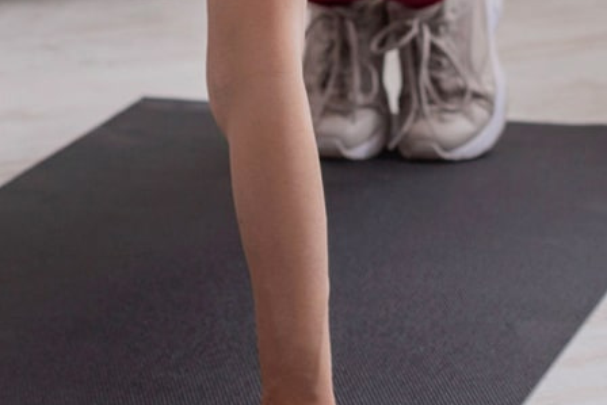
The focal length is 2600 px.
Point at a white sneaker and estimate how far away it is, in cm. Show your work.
Pixel: (347, 79)
Edges: (342, 6), (351, 157)
Apparent size = sqrt((351 - 342)^2 + (157 - 6)^2) = 151 px
Actual size ≈ 14.0 cm
Distance from the camera = focal length * actual size / apparent size = 2600 * 14.0 / 151 = 241.1 cm
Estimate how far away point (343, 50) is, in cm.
239.9
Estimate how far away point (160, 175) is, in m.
2.30
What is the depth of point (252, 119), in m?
1.50
